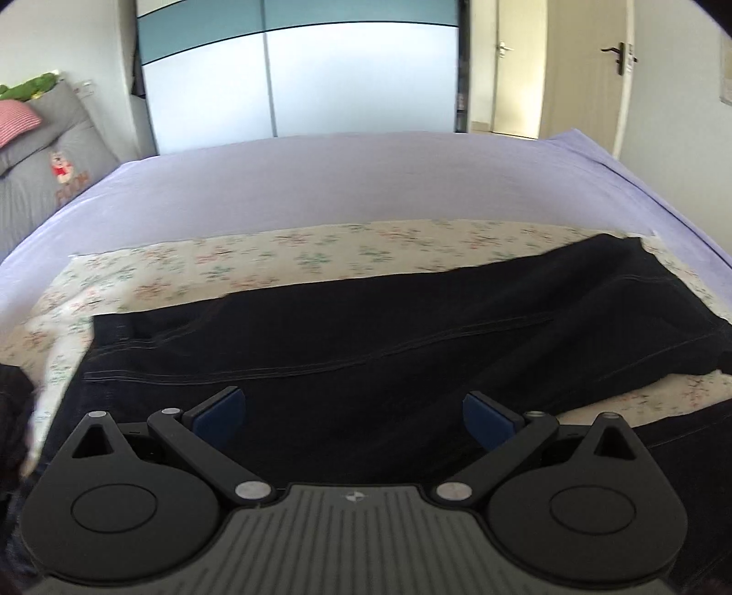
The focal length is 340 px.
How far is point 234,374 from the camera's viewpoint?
26.6cm

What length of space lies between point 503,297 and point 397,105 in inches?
54.87

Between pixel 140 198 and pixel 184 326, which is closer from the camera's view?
pixel 184 326

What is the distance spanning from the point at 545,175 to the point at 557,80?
1.76 m

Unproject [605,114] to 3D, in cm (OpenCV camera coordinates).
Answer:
(130.0, -104.0, 118.8)

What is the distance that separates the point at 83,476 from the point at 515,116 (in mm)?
3728

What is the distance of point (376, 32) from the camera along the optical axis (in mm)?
1099

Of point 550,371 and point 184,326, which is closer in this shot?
point 550,371

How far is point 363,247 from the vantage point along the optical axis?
1.396 feet

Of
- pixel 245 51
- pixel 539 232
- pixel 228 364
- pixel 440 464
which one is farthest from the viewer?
pixel 245 51

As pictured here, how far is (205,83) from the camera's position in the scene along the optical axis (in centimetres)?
124.2

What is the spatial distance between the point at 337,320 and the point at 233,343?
0.10 meters

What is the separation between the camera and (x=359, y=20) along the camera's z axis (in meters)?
1.06

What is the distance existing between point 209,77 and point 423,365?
66.01 inches

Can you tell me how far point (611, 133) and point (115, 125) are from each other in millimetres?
2505

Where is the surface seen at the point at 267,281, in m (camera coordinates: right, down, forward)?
(-0.100, -0.038, 0.379)

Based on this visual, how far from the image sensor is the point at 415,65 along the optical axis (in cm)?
120.1

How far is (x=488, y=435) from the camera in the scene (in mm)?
112

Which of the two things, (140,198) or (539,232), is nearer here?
(539,232)

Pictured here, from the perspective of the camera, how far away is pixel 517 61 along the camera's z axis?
2335 millimetres

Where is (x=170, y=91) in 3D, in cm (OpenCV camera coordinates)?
(-92.3, -111.1, 125.2)

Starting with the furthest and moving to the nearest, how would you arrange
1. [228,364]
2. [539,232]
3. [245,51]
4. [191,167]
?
[245,51], [191,167], [539,232], [228,364]

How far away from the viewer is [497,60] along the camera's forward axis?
2542 millimetres
